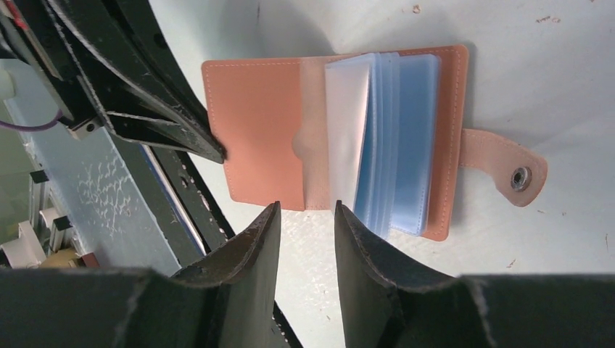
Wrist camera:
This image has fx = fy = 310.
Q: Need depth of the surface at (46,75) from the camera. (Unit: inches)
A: About 6.9 in
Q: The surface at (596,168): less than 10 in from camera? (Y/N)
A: Y
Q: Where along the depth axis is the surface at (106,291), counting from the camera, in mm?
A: About 32 mm
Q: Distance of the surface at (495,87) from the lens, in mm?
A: About 151 mm
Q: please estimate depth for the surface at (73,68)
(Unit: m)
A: About 0.175 m
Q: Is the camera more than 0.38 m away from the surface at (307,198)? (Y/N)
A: N
